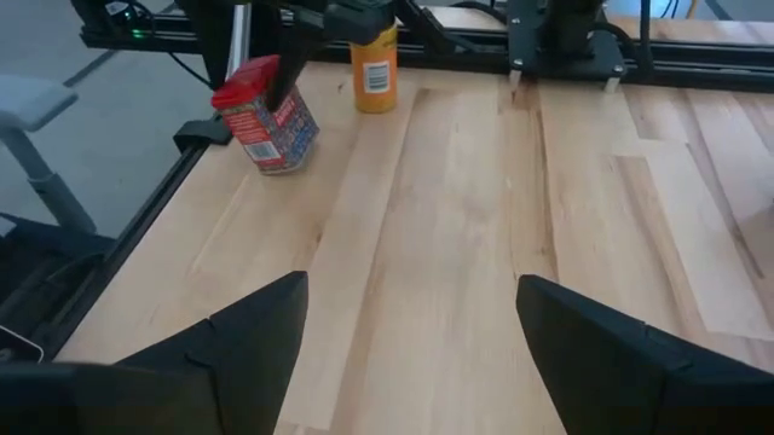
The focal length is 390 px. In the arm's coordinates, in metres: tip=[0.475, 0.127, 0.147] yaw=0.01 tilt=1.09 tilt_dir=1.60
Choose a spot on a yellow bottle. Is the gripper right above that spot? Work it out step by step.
Yellow bottle: pixel (375, 56)
Where the gripper would land: (413, 432)
Offset right in the image ≈ -0.023 m
Offset up in the image ≈ 0.310 m
Image right, in the arm's axes = (cos(yaw), sin(yaw)) = (cos(0.01), sin(0.01)) = (1.000, 0.010)
Image up, in the arm's axes = (-sin(yaw), cos(yaw)) = (-0.010, 1.000)
Move = offset right × image right + offset up × image up = -0.023 × (1.000, 0.010) + 0.310 × (-0.010, 1.000) = (-0.026, 0.310) m
New position = tip + move = (0.475, 0.127) + (-0.026, 0.310) = (0.449, 0.437) m
Distance to move = √((-0.026)² + 0.310²) = 0.311 m
Lined up (within 0.02 m)? 0.311 ≥ 0.02, so no
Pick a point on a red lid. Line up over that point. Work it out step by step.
Red lid: pixel (246, 85)
Where the gripper would land: (413, 432)
Offset right in the image ≈ -0.123 m
Offset up in the image ≈ 0.224 m
Image right, in the arm's axes = (cos(yaw), sin(yaw)) = (cos(0.01), sin(0.01)) = (1.000, 0.010)
Image up, in the arm's axes = (-sin(yaw), cos(yaw)) = (-0.010, 1.000)
Move = offset right × image right + offset up × image up = -0.123 × (1.000, 0.010) + 0.224 × (-0.010, 1.000) = (-0.125, 0.223) m
New position = tip + move = (0.475, 0.127) + (-0.125, 0.223) = (0.350, 0.350) m
Distance to move = √((-0.125)² + 0.223²) = 0.256 m
Lined up to begin with (within 0.02 m)? 0.256 ≥ 0.02, so no
